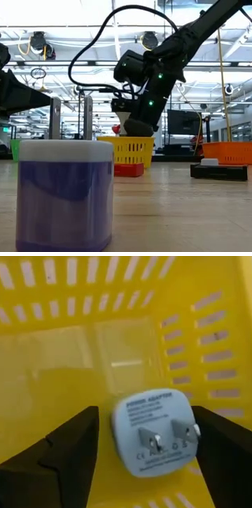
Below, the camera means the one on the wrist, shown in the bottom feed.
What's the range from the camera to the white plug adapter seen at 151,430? approx. 8.0 centimeters
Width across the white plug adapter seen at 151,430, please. approx. 2.7 centimeters
